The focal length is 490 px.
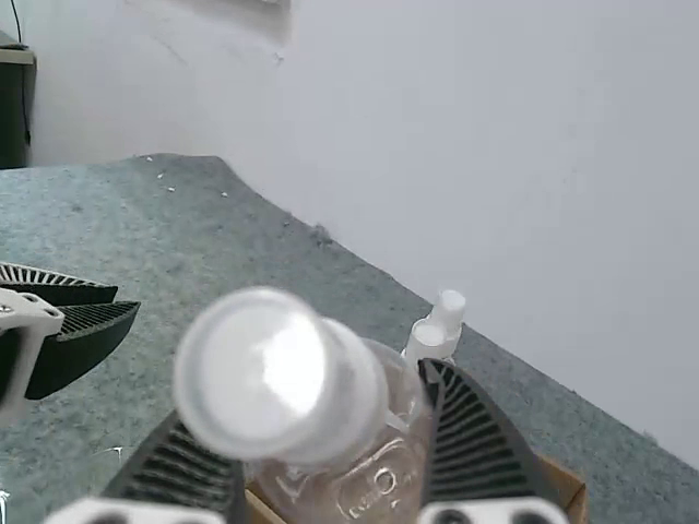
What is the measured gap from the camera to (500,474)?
86 millimetres

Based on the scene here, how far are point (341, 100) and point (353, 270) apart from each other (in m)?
0.204

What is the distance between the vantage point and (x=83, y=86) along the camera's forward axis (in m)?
0.989

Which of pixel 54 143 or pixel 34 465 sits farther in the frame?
pixel 54 143

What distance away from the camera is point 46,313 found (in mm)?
166

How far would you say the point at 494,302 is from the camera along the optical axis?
0.526 m

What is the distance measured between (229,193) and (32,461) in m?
0.456

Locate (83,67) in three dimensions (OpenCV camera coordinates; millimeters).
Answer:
(-543, -386, 972)

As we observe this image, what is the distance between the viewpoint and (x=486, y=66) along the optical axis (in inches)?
18.68

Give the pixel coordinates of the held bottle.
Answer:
[318,438]

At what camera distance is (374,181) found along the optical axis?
58.8 centimetres

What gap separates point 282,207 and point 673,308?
481mm

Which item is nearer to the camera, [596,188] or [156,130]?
[596,188]

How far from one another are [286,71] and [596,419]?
1.752ft

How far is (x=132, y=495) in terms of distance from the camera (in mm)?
80

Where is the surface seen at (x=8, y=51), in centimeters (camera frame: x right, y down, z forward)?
(-78.4, -47.1, 108.9)

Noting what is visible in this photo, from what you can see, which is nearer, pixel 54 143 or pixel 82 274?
pixel 82 274

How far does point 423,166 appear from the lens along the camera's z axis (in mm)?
542
